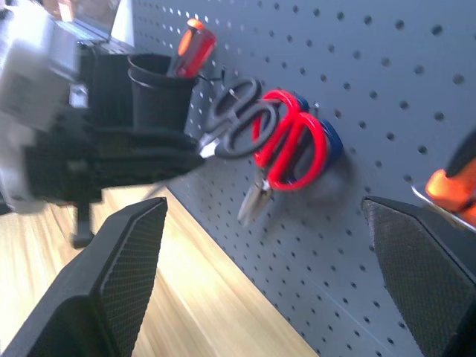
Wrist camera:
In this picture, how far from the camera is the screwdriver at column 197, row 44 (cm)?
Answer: 31.2 centimetres
